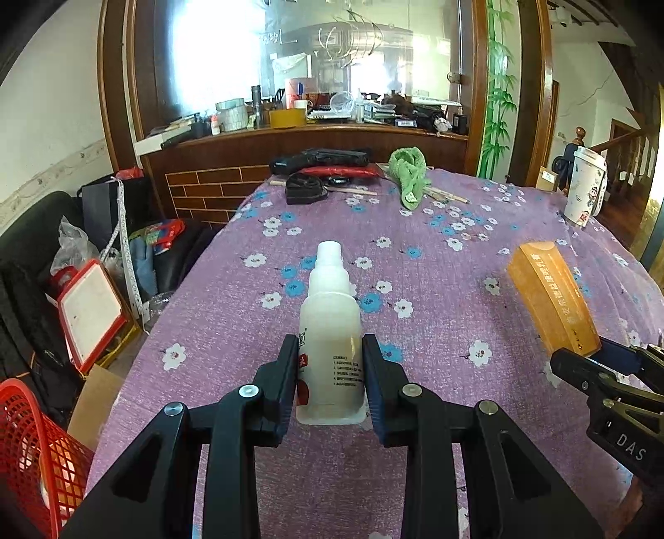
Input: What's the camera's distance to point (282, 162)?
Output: Looks like 44.0cm.
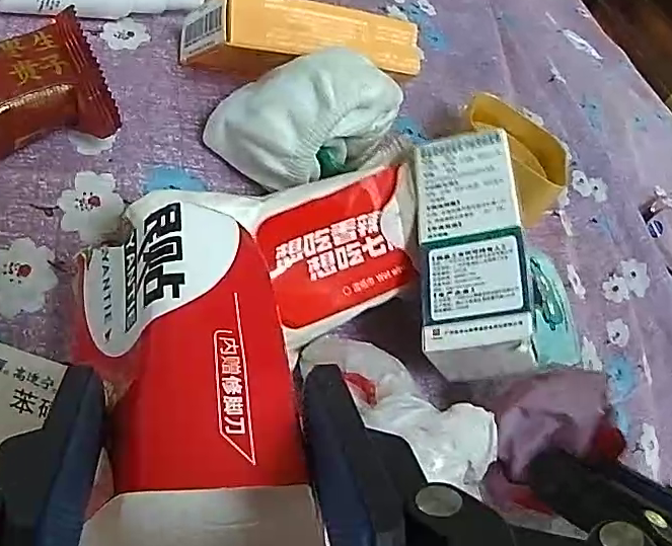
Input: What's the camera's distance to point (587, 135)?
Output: Looks like 44.8cm.
